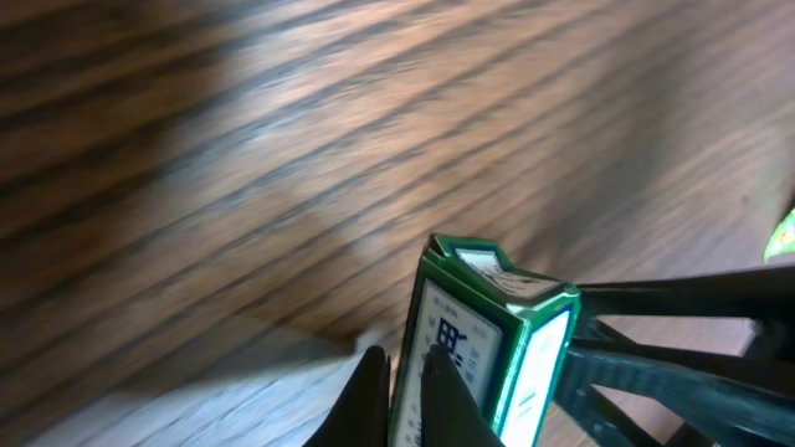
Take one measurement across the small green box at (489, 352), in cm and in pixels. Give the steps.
True span ≈ 4.0 cm
Endpoints: (404, 336), (561, 367)
Apparent span = √((561 - 404)² + (367 - 336)²) = 160 px
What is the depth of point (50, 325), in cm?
6.0
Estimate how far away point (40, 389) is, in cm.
6.3
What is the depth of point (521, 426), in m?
0.10
